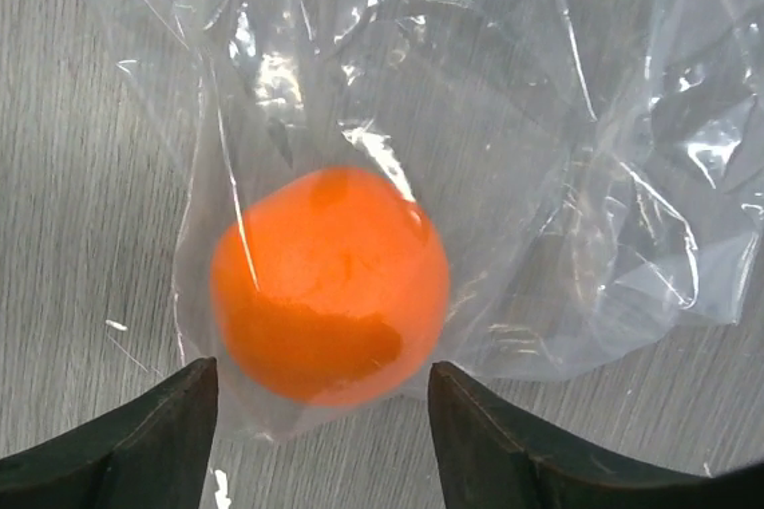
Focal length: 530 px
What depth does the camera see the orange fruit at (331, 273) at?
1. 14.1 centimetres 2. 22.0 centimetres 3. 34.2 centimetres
1
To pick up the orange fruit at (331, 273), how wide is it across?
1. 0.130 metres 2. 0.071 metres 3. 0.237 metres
2
